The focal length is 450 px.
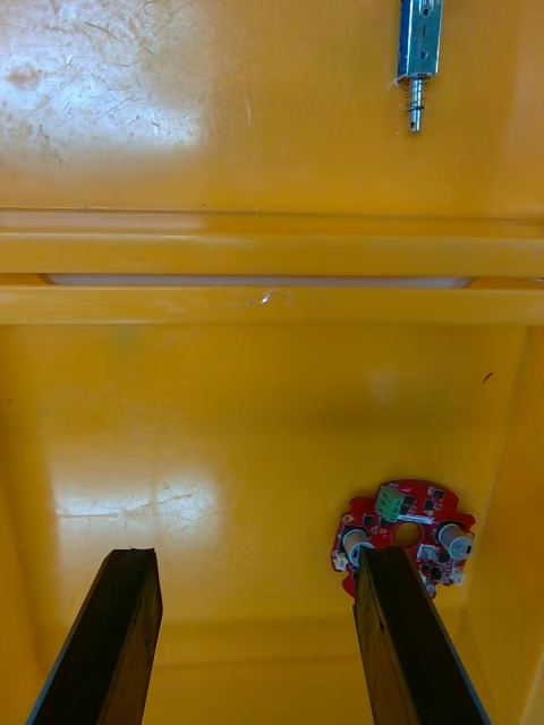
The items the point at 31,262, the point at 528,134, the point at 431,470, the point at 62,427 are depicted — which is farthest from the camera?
the point at 431,470

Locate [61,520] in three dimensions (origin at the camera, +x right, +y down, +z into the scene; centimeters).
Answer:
(-12.1, 10.3, 26.9)

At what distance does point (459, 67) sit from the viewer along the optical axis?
0.204m

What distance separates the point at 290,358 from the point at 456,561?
17.5 cm

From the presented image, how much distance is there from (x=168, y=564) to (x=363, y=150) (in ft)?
0.878

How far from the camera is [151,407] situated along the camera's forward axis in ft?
0.812

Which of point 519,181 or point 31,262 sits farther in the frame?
point 519,181

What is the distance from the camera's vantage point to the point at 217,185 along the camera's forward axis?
214mm

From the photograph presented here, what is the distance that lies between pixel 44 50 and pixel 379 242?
167 millimetres

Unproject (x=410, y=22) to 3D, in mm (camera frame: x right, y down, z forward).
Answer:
(63, -139, 185)

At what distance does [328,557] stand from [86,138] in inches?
10.96

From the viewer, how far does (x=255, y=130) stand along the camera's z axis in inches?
8.16

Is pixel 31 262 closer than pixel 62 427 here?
Yes

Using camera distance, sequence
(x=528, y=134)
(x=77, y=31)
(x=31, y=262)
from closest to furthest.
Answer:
(x=31, y=262) → (x=77, y=31) → (x=528, y=134)

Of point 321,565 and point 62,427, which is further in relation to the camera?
point 321,565

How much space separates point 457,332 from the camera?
246 mm

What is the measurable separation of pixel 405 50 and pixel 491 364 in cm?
16.7

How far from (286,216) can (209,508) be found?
17.6 centimetres

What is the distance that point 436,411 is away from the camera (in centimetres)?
26.1

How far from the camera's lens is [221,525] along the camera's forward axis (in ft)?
0.907

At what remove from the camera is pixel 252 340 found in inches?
9.41

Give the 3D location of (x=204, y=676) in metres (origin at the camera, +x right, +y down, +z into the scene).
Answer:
(-0.041, 0.234, 0.316)

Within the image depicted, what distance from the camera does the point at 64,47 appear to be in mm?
191
